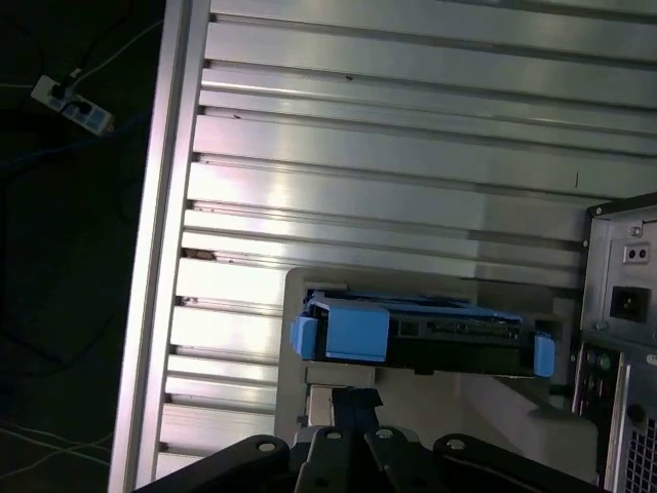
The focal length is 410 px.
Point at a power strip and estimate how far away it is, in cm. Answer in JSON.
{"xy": [97, 120], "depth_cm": 114.7}
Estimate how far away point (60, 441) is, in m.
1.13
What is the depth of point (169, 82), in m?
0.34
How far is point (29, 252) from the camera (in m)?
1.13
